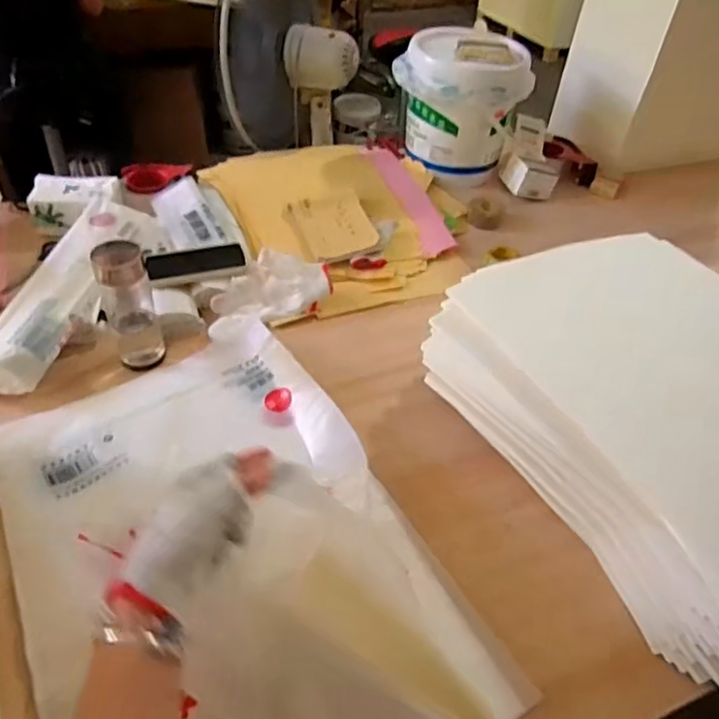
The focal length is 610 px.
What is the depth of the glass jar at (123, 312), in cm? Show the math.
Edges: (112, 240), (145, 370)
True size ≈ 19.0 cm
Apparent size = √((145 − 112)² + (370 − 240)²) = 134 px
Depth = focal length × true size ÷ apparent size = 610 × 19.0 ÷ 134 = 86.5 cm
